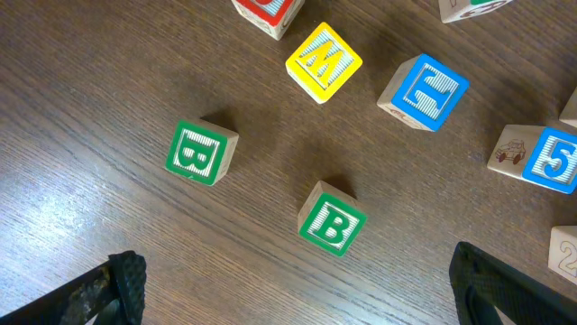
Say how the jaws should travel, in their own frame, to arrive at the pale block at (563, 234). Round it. right: 7 inches / down: 2 inches / forward: 3 inches
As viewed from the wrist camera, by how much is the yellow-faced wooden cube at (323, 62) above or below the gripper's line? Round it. up: 2 inches
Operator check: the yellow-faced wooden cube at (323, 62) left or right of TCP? right
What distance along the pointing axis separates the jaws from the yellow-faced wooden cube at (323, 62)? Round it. about 3 inches
